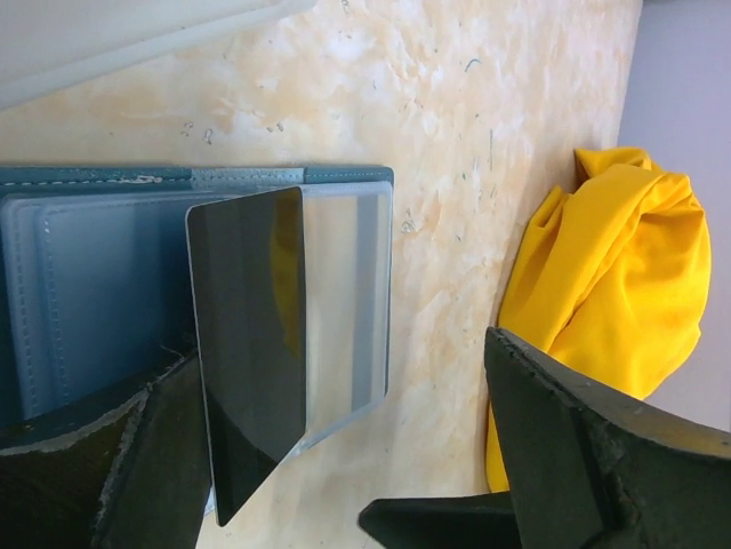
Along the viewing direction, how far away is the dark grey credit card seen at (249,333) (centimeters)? About 13.5 cm
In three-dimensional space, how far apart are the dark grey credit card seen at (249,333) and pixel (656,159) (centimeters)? About 66.3 cm
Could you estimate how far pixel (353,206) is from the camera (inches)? About 7.3 in
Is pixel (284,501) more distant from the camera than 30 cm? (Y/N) N
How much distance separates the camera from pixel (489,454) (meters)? About 0.361 m
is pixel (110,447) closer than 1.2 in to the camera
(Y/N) N
